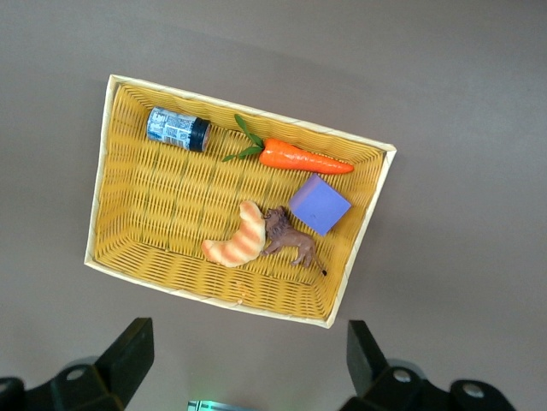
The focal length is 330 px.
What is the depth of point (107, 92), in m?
0.425
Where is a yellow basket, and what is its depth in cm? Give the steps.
Position in the image: (102, 188)
Edges: (98, 171), (361, 240)
Size in pixels = √((361 - 98)² + (240 - 171)²) = 272 px
True size ≈ 38.2 cm
Depth = focal length · true size / size in pixels = 330 · 38.2 / 272 = 46.3 cm
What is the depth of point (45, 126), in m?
0.499
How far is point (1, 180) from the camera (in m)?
0.519
